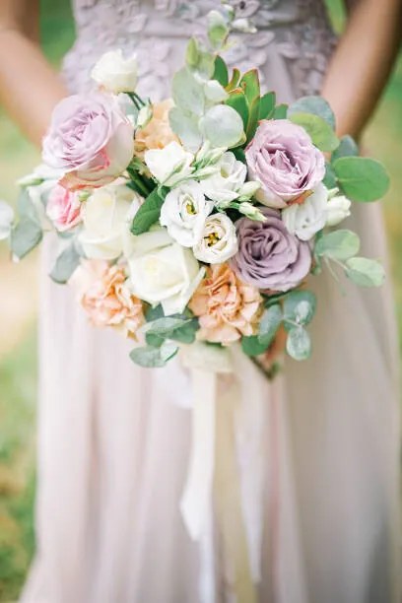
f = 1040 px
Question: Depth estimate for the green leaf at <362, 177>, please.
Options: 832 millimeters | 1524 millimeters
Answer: 832 millimeters

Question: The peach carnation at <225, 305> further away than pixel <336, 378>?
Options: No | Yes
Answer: No

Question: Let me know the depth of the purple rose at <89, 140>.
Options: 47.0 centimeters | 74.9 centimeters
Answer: 74.9 centimeters

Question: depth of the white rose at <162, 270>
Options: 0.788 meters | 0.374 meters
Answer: 0.788 meters

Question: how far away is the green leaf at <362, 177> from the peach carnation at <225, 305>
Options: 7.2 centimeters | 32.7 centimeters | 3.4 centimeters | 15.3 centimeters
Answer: 15.3 centimeters

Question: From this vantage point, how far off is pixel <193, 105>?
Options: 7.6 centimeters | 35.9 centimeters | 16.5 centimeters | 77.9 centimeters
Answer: 77.9 centimeters

